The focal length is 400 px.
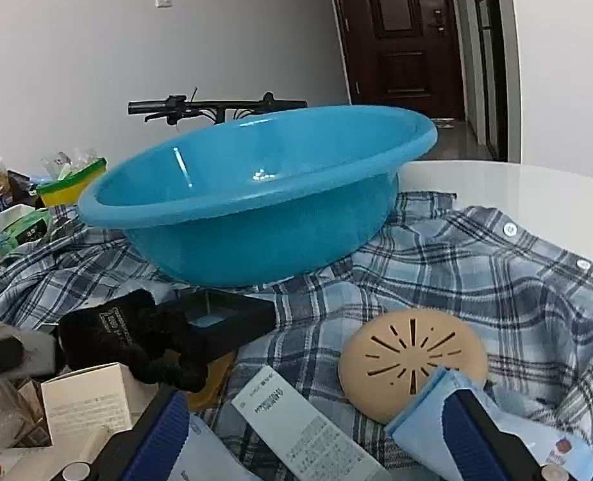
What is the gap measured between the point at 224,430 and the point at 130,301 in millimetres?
95

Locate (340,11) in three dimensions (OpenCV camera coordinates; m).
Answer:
(0.430, -2.422, 3.620)

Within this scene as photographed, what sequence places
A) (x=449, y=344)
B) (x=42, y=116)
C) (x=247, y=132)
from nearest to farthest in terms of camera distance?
(x=449, y=344), (x=247, y=132), (x=42, y=116)

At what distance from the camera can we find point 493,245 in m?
0.306

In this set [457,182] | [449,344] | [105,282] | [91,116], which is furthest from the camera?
[91,116]

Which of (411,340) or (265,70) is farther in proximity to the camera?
(265,70)

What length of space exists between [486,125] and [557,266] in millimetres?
3141

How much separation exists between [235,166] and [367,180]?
0.913 feet

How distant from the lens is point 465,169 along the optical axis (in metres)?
0.490

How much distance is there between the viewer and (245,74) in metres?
1.912

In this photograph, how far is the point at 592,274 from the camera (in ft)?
0.800

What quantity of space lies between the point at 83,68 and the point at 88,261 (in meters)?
0.880

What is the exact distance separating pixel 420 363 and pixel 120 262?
0.339 meters

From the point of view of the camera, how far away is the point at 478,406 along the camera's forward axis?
0.089 metres

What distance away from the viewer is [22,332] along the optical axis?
0.181 meters

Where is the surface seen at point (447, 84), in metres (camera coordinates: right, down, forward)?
(1.520, -1.655, 3.651)

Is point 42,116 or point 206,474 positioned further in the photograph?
point 42,116

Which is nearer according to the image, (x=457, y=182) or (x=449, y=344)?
(x=449, y=344)

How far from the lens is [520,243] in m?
0.301

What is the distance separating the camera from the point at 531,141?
1.330m

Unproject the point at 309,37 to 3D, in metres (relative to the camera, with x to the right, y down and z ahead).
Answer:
(0.087, -1.638, 2.872)

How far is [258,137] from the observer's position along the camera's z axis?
0.513 metres

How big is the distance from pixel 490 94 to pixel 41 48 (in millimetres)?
2816
